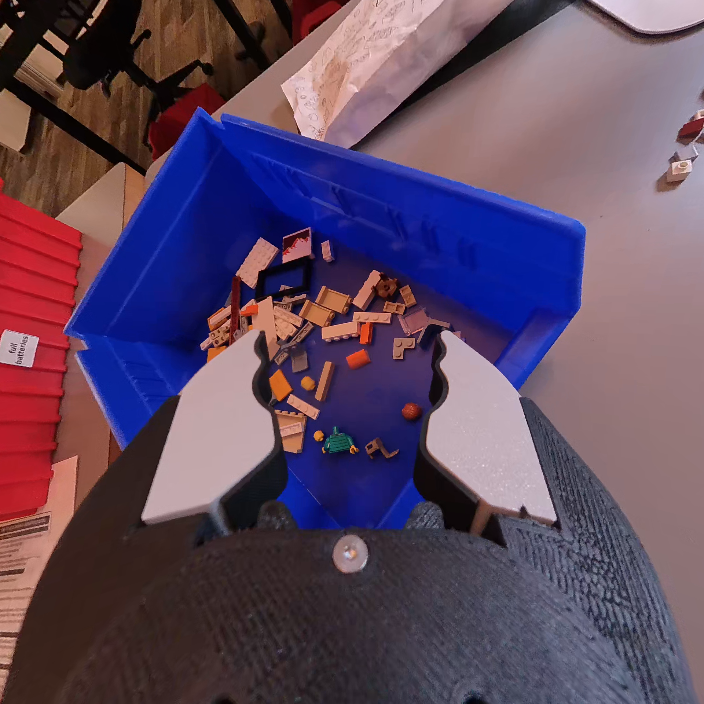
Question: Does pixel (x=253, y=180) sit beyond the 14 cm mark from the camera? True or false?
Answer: true

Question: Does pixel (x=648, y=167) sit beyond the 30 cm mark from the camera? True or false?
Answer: false

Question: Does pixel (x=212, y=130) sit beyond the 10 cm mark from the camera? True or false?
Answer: true

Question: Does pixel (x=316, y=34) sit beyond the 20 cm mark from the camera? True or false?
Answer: true

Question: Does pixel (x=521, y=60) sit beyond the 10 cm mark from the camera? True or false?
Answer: true

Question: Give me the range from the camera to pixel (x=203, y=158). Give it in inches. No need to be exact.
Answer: 10 in

